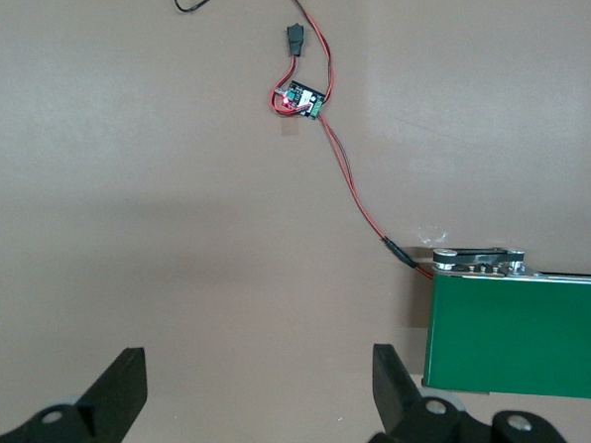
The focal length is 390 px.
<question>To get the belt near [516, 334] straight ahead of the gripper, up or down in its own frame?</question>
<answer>down</answer>
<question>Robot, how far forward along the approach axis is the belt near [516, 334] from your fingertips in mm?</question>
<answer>296 millimeters</answer>
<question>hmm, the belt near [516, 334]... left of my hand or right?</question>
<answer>right</answer>
